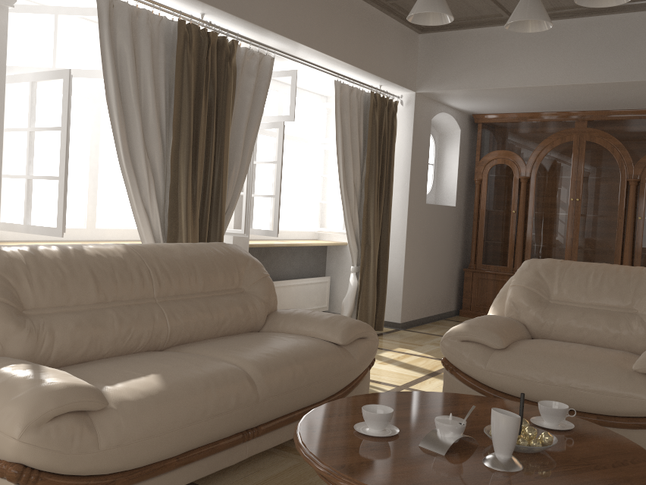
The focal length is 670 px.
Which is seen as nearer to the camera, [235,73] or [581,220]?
[235,73]

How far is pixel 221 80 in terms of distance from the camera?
4330mm

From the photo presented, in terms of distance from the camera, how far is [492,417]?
1.99 metres

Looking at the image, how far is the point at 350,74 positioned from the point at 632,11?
7.61 feet

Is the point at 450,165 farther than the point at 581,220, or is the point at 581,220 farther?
the point at 450,165

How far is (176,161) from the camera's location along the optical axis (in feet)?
13.3

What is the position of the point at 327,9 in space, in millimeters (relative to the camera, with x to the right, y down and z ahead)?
(37, -1770, 5096)

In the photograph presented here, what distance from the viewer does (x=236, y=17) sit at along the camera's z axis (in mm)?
4245

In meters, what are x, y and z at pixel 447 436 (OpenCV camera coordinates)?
(0.39, 0.60, 2.09)

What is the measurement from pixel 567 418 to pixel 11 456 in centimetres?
189

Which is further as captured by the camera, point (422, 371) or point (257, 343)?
point (422, 371)

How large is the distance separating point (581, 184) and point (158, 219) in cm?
477

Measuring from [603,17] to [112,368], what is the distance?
4.93m

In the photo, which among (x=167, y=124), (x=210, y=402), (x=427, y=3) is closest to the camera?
(x=427, y=3)

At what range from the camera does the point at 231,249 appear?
3.67 metres

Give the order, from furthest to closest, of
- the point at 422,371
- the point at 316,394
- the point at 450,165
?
the point at 450,165
the point at 422,371
the point at 316,394

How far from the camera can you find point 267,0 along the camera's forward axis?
4.48 m

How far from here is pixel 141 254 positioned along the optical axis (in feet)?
10.2

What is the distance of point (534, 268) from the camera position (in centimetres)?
406

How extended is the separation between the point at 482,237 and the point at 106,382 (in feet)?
19.4

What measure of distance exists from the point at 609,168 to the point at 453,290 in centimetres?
210

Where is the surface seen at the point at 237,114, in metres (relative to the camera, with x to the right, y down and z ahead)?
(-0.59, -0.88, 4.61)

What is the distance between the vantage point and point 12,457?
185cm
